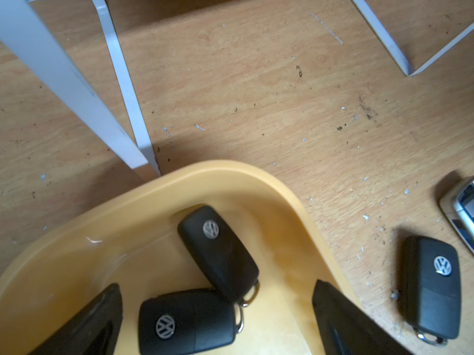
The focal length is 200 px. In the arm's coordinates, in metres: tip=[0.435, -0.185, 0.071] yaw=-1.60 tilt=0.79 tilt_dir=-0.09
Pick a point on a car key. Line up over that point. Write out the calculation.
Car key: at (185, 322)
Going straight down, the gripper lands at: (212, 281)
Gap right in the picture ≈ -0.017 m
Gap up in the picture ≈ -0.023 m
Picture right, in the arm's axes = (cos(yaw), sin(yaw)) = (cos(-1.60), sin(-1.60)) = (-0.029, -1.000)
Picture up, in the arm's axes = (-sin(yaw), cos(yaw)) = (1.000, -0.029)
Move = gap right · picture right + gap up · picture up = -0.017 · (-0.029, -1.000) + (-0.023) · (1.000, -0.029) = (-0.023, 0.018) m
Target = tip + move = (0.435, -0.185) + (-0.023, 0.018) = (0.412, -0.167) m
Length of the move = √((-0.023)² + 0.018²) = 0.029 m
Lined up before moving (within 0.02 m)? 0.029 ≥ 0.02, so no
